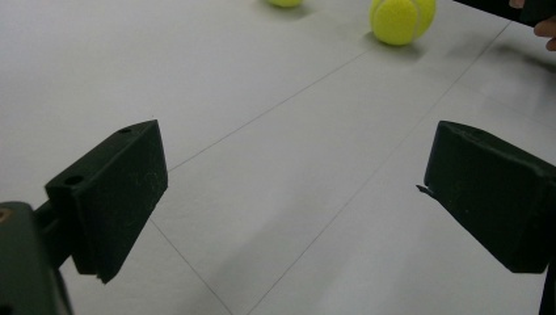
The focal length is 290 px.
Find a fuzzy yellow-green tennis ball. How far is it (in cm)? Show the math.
Location: (400, 17)
Edges: (370, 22), (430, 22)
Apparent size = 430 - 370 = 60 px
Physical size ≈ 6.1 cm
Depth = focal length × physical size / apparent size = 290 × 6.1 / 60 = 29.5 cm
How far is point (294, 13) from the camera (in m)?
0.352
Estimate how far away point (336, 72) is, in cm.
27.6
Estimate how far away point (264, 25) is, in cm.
32.1
